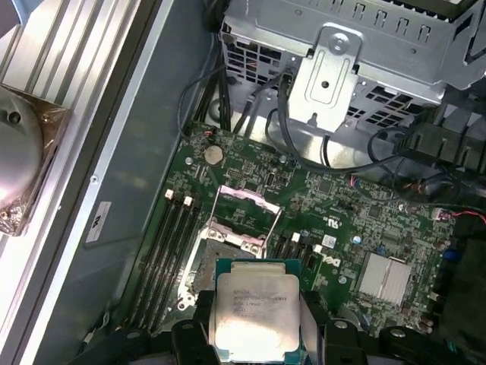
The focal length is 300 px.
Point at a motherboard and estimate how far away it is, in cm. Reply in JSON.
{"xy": [276, 222], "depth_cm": 31.6}
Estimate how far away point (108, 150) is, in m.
0.176
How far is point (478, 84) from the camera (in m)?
0.236
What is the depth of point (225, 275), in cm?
15.7
